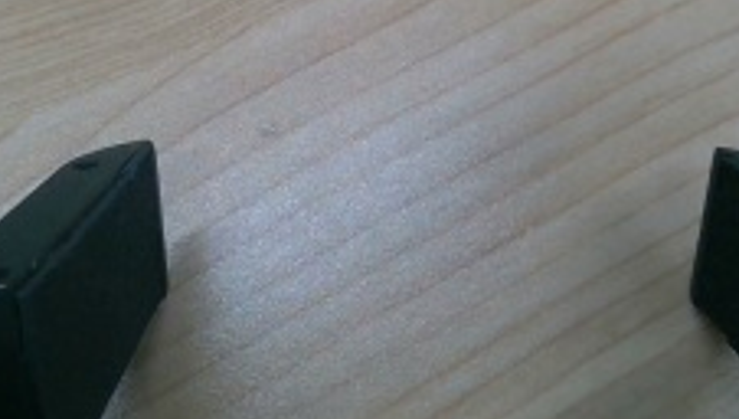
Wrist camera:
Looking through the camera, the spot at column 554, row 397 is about 4 inches away.
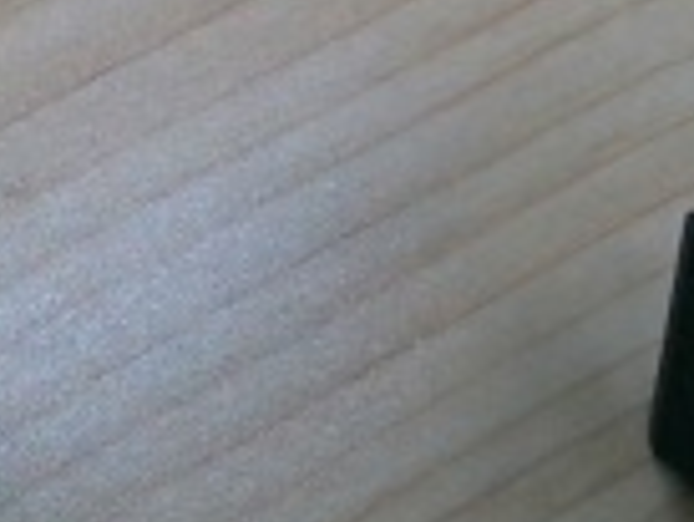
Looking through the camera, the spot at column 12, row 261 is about 4 inches away.
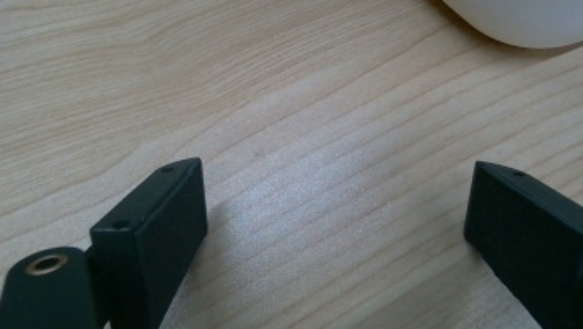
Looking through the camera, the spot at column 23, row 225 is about 4 inches away.
